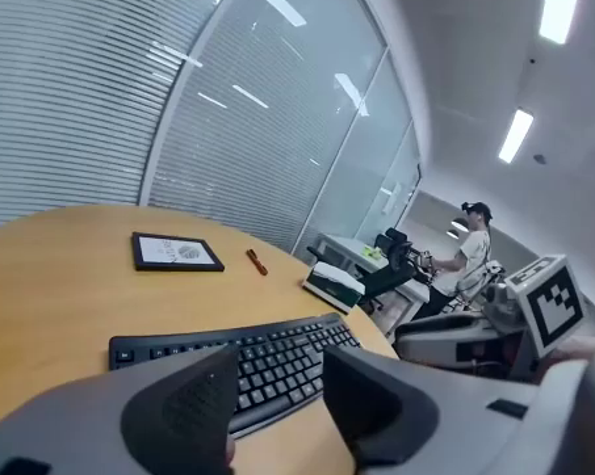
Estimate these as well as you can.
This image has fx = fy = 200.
Q1. Give me the depth of the keyboard at (277, 352). [cm] Leave out the unit.
A1. 26.3

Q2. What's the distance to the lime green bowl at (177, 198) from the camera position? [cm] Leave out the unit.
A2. no lime green bowl in this image

Q3. Camera distance of the surface at (226, 368)? [cm] Leave out the unit.
A3. 7.2

